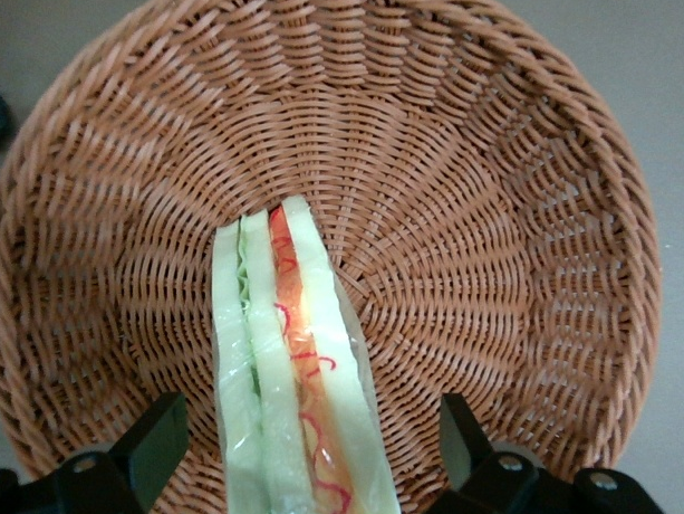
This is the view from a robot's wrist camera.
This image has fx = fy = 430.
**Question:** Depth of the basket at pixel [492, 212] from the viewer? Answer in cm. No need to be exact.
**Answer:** Somewhere near 22 centimeters.

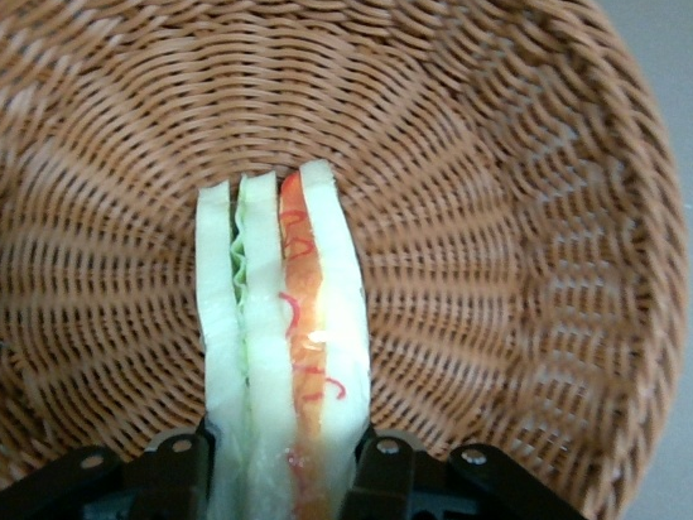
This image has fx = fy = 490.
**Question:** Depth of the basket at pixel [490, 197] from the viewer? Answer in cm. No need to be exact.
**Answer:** Somewhere near 20 centimeters.

